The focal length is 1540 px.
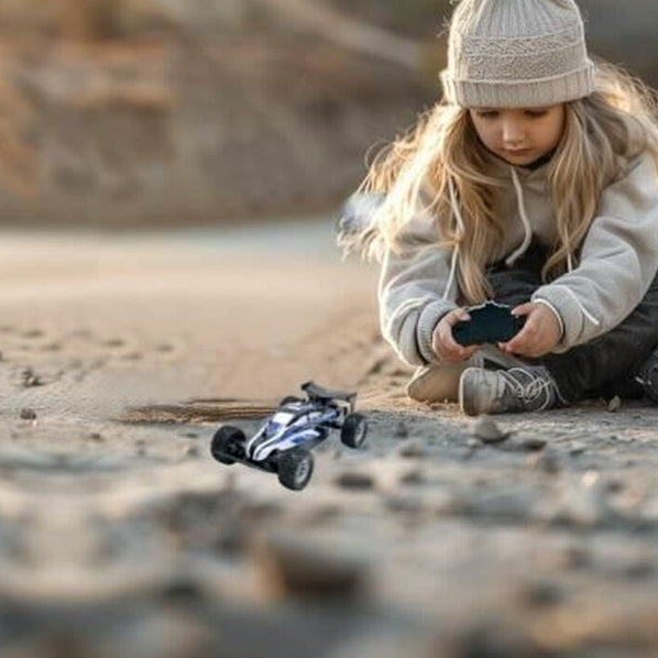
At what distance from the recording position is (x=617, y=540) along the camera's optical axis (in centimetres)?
212

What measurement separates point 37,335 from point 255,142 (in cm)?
1353

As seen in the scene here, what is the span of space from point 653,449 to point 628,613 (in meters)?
1.11

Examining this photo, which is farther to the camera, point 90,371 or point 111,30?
point 111,30

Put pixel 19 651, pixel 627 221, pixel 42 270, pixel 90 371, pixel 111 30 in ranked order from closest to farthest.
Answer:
1. pixel 19 651
2. pixel 627 221
3. pixel 90 371
4. pixel 42 270
5. pixel 111 30

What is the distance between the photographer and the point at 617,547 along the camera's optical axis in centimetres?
208

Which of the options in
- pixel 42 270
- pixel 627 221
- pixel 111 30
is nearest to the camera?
pixel 627 221

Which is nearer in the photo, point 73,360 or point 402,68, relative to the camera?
point 73,360

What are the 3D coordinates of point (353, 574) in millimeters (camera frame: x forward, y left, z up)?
(1829, -30, -289)

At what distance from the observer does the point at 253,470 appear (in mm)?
2774

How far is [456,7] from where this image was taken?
4176 mm

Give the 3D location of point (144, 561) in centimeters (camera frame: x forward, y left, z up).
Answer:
(196, 23, -29)

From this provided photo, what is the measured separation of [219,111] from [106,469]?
16.4 meters

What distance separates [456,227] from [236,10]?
20.7m

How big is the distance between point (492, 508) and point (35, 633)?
2.68ft

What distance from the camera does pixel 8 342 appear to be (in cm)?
503

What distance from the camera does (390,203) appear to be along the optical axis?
13.2 feet

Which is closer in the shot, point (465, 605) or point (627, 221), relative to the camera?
point (465, 605)

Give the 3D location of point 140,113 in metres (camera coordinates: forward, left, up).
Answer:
(17.79, 2.18, 2.48)

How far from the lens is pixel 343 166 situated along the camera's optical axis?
1984cm

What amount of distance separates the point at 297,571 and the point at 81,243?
10872 mm

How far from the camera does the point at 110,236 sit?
45.0ft

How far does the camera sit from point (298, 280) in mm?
8437
